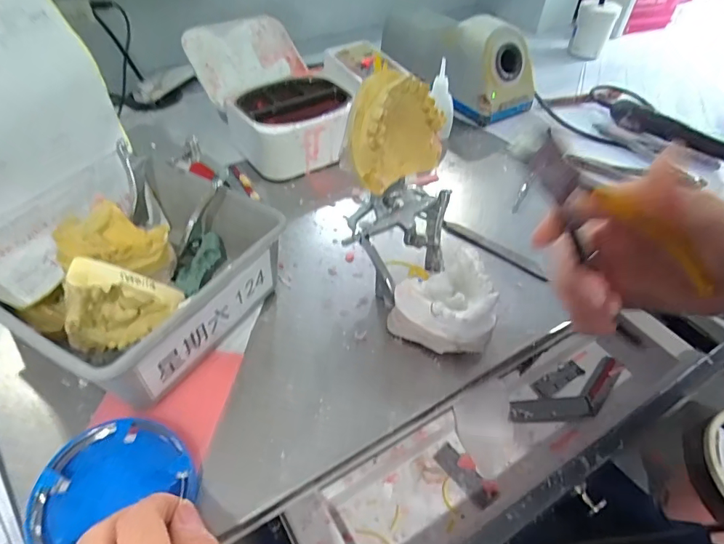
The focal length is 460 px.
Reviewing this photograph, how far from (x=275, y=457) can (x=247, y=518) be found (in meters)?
0.03

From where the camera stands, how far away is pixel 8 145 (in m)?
0.30

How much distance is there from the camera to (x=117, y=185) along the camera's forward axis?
0.37 m

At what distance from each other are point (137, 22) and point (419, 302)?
586 millimetres

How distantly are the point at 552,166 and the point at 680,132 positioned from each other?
1.370 ft

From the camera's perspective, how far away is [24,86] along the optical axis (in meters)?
0.30

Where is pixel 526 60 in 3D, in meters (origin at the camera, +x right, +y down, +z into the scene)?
(0.198, -0.255, 0.550)

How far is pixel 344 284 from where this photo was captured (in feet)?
1.19

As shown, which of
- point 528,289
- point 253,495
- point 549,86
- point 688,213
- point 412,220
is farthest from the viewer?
point 549,86

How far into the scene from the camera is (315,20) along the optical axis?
2.913 ft

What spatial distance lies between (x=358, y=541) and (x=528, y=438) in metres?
0.20

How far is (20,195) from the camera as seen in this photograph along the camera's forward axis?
1.056 ft

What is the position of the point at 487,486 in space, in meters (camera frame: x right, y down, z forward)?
(0.116, 0.198, 0.423)

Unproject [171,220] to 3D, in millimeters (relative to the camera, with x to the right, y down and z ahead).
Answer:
(-162, -44, 389)

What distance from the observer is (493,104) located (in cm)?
53.7

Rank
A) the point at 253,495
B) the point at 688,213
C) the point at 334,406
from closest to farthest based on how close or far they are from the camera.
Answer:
the point at 688,213
the point at 253,495
the point at 334,406

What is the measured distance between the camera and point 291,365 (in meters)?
0.31

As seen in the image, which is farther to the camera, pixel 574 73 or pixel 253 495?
pixel 574 73

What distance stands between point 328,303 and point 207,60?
36.8 cm

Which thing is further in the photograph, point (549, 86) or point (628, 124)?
point (549, 86)

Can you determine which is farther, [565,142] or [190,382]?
[565,142]

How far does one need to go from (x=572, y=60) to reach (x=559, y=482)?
0.63 metres

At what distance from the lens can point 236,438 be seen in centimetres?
27.7
